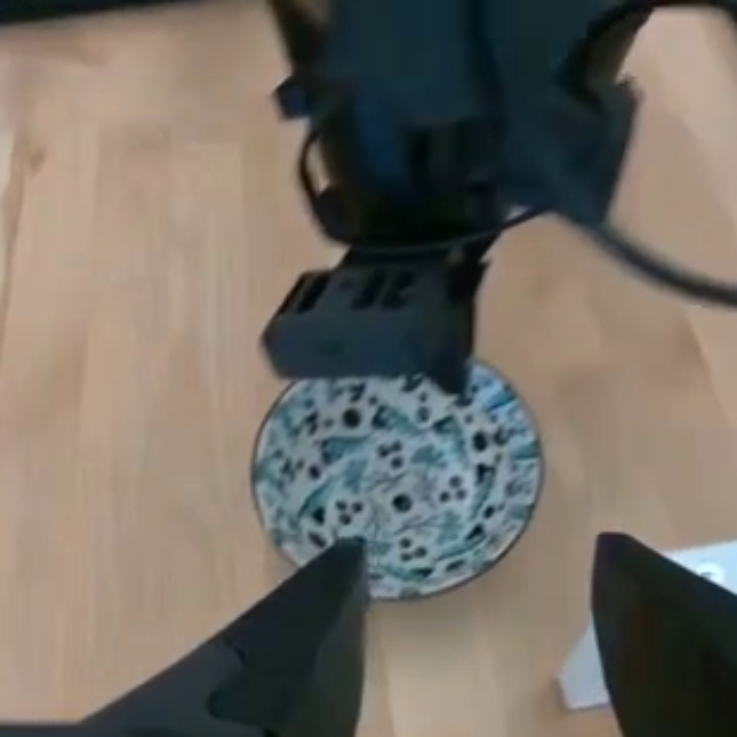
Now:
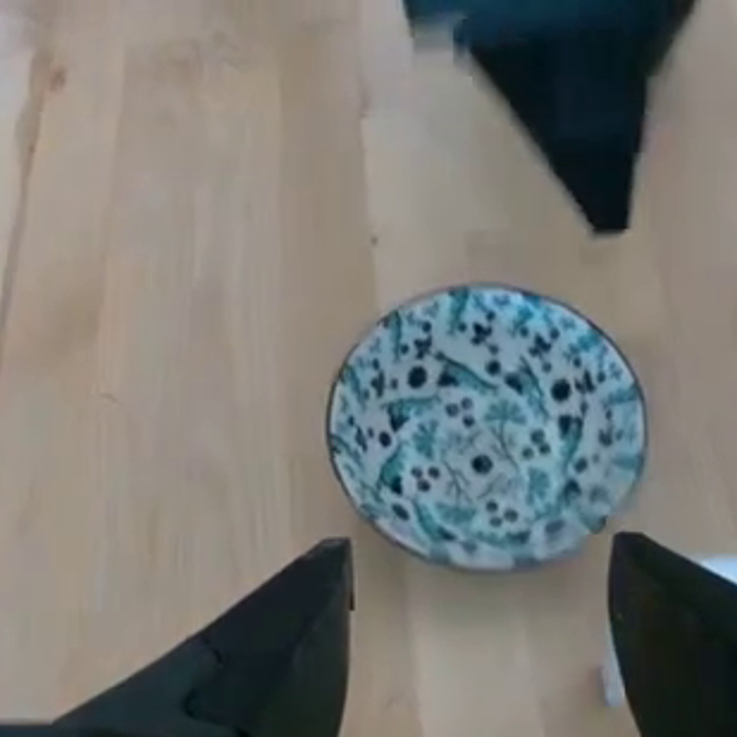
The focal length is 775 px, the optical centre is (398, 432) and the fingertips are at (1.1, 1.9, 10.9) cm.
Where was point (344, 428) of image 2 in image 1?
[270, 459]
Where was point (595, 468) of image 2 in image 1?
[498, 516]
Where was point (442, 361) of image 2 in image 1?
[375, 405]
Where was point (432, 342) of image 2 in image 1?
[367, 387]
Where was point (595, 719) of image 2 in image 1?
[554, 722]
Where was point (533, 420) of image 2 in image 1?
[453, 466]
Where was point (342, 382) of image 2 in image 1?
[272, 418]
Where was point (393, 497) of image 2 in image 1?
[312, 526]
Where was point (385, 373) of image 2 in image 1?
[319, 412]
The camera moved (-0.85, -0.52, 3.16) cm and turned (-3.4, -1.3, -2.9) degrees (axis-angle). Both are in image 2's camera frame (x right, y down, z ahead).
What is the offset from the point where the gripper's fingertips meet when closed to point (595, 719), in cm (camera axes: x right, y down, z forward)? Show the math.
Same point in image 1: (554, 722)
Lens distortion: small
With the camera's turn undone = (554, 722) rotated by (3.4, 1.3, 2.9) degrees = (555, 680)
Disparity in x = 555 − 595 = -40 px
Pixels from centre = 555 − 398 = 157 px
Depth = (focal length × move right − pixels from centre × move ahead) ÷ disparity = (775 × (-0.85) − 157 × 3.16) ÷ (-40) = (-658.75 − 496.12) ÷ (-40) = -1154.87 ÷ (-40) = 28.9 cm
Right of the camera = (x − centre x) × depth ÷ focal length = (595 − 398) × 28.9 ÷ 775 = 7.3 cm
Down from the camera = (y − centre y) × depth ÷ focal length = (719 − 432) × 28.9 ÷ 775 = 10.7 cm
From the fingertips = (right, down, depth) − fingertips = (7.3, 10.7, 28.9) − (1.1, 1.9, 10.9) = (6.2, 8.8, 18.0) cm
If I closed now, would that point be between the fingertips? no
